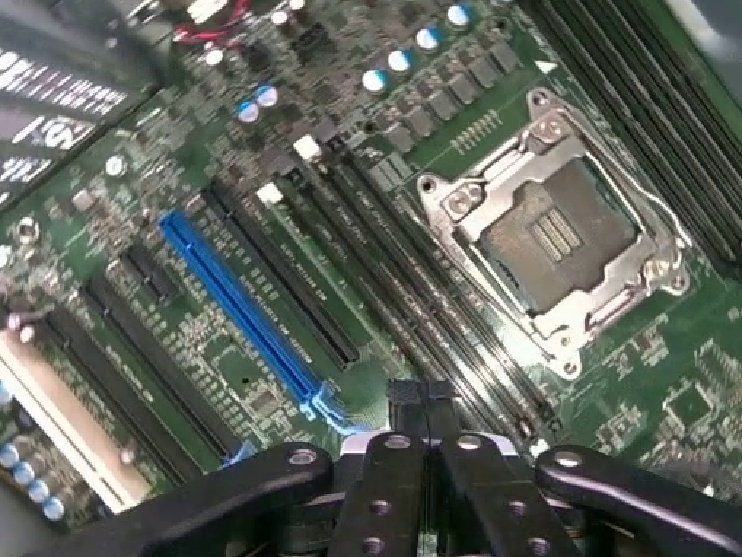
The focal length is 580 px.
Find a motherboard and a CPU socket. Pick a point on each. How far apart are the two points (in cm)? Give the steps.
Motherboard: pixel (461, 162), depth ~ 23.0 cm
CPU socket: pixel (551, 225), depth ~ 22.9 cm
Offset across the image ~ 4.4 cm
Depth offset = 23.0 - 22.9 = 0.1 cm
Distance = sqrt(offset across the image**2 + depth offset**2) = sqrt(4.4**2 + 0.1**2) = 4.4 cm
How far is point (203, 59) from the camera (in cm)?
22.5
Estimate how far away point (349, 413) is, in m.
0.23
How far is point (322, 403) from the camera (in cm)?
21.9
